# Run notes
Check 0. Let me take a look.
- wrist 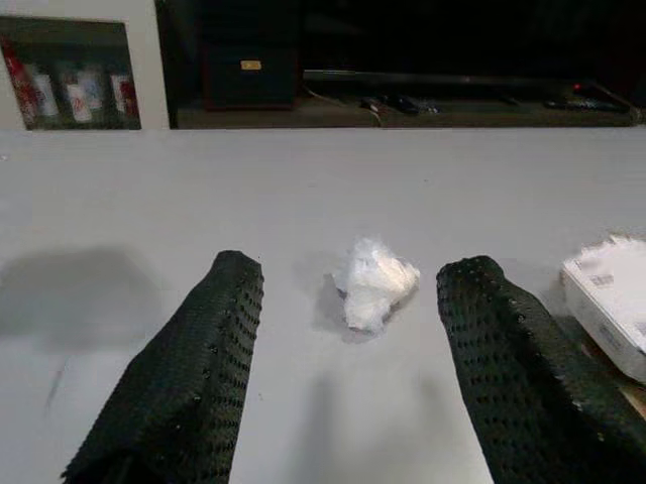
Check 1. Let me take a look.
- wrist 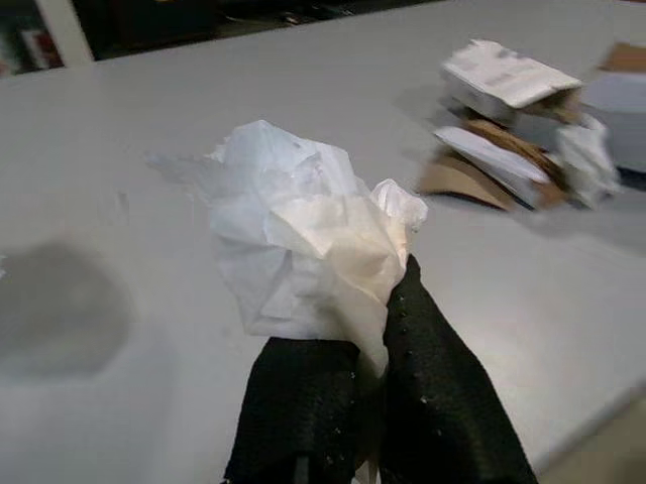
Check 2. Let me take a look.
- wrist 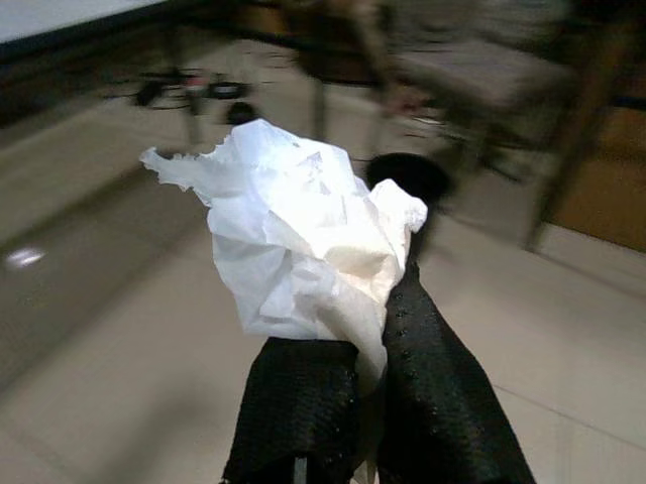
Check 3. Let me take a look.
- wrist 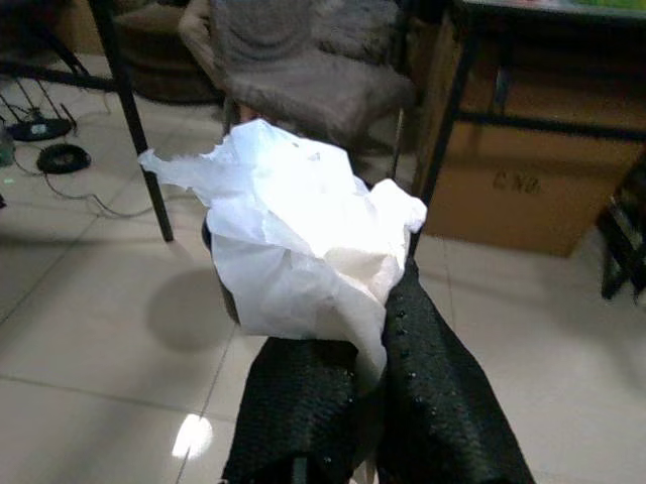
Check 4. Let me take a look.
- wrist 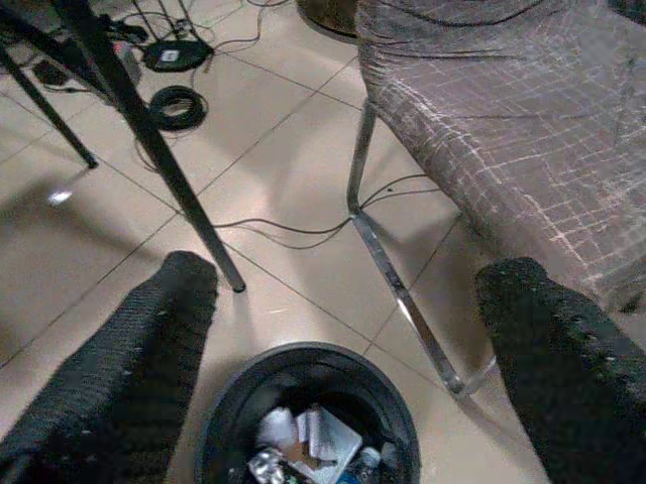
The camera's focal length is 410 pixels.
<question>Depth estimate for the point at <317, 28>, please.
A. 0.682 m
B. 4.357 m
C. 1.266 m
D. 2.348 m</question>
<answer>C</answer>
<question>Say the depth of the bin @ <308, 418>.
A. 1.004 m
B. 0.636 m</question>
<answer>B</answer>
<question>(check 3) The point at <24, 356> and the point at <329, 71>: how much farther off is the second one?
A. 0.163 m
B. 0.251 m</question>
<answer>B</answer>
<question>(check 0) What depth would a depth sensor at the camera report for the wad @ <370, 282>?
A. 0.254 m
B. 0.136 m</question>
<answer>A</answer>
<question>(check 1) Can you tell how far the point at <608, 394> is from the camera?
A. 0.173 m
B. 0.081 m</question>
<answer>A</answer>
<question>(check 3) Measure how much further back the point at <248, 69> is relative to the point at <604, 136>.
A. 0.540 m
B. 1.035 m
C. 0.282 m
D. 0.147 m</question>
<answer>C</answer>
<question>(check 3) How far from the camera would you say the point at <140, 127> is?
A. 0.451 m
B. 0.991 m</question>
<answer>B</answer>
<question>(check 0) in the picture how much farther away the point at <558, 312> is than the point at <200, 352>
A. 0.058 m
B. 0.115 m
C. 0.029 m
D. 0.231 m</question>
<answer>D</answer>
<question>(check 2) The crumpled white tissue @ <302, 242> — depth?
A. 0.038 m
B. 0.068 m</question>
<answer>B</answer>
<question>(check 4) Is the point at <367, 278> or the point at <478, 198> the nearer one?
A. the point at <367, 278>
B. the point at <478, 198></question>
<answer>B</answer>
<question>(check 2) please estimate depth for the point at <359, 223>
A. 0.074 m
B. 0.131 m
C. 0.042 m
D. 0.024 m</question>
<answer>A</answer>
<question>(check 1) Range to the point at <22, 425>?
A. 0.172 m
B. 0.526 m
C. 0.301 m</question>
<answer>A</answer>
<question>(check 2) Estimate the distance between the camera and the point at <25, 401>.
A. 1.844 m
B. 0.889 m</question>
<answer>B</answer>
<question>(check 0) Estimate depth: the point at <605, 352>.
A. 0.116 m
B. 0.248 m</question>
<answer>B</answer>
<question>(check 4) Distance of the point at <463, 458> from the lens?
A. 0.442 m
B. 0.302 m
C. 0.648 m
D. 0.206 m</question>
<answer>C</answer>
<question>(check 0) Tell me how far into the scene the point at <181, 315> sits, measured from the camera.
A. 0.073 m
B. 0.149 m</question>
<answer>A</answer>
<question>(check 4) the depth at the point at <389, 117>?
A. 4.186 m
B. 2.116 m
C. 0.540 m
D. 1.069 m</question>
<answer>C</answer>
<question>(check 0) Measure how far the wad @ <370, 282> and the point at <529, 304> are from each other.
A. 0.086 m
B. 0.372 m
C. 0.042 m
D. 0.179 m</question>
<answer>D</answer>
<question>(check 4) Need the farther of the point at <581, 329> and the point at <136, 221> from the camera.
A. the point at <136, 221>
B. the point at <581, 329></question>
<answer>A</answer>
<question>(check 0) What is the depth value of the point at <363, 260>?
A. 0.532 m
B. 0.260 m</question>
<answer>B</answer>
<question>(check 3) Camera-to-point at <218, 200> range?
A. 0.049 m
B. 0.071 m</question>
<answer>B</answer>
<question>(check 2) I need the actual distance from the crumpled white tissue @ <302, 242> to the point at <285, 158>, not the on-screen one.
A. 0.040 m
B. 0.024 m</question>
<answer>B</answer>
